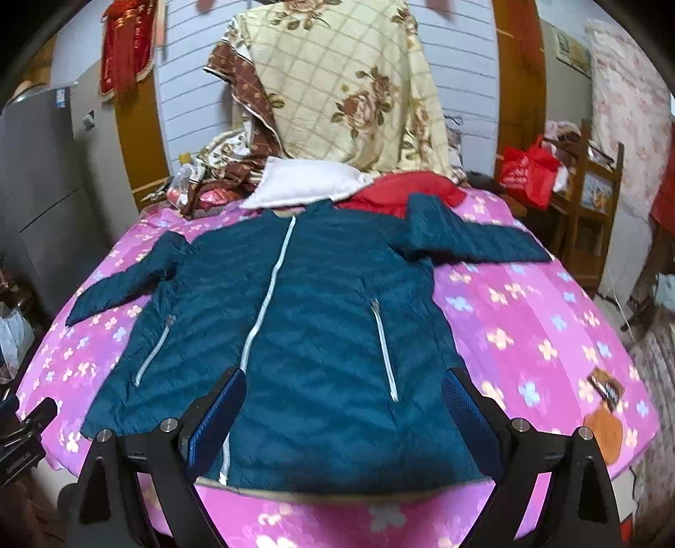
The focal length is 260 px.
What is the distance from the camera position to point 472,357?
0.326m

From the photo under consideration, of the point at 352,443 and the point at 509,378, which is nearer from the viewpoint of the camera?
the point at 352,443

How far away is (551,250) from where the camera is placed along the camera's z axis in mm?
918

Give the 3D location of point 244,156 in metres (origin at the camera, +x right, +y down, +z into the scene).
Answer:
(-0.401, -0.605, 0.934)

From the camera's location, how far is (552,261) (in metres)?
0.506

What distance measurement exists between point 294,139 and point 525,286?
1.025 meters

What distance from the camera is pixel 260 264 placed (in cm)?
50.8

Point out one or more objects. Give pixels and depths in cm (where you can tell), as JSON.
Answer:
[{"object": "red garment", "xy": [401, 192]}, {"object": "flowered quilt", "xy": [346, 93], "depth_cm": 81.7}, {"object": "white pillow", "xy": [304, 186], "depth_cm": 78.2}, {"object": "brown wrapper", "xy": [603, 417]}]

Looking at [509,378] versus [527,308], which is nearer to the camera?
[509,378]

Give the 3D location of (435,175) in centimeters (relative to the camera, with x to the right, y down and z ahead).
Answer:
(32.9, -42.2, 77.8)

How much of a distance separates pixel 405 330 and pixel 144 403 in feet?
1.220

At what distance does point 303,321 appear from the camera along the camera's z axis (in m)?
0.363

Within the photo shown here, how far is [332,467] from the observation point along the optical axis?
20.9 cm

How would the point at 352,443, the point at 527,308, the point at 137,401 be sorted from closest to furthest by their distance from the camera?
the point at 352,443, the point at 137,401, the point at 527,308

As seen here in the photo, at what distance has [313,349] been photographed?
1.064 feet

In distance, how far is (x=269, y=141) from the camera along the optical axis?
0.937 metres

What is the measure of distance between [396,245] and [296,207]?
428mm

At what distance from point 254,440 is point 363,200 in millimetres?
673
